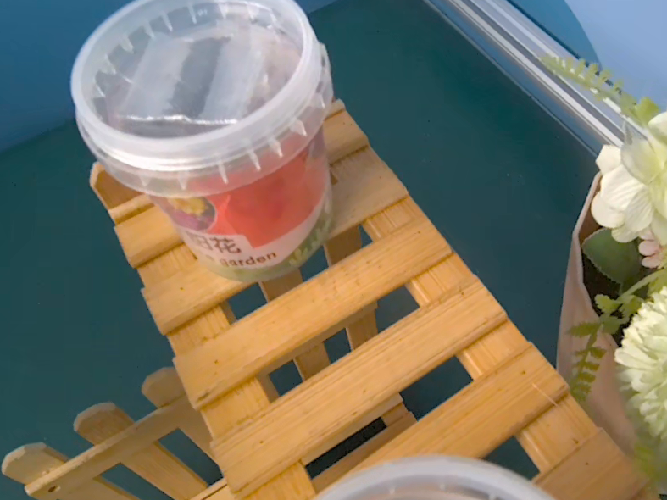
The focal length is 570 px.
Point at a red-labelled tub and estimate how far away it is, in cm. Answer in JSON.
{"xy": [219, 123], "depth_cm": 14.9}
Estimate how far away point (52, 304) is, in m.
0.529
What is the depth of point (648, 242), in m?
0.227
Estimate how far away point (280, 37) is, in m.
0.161
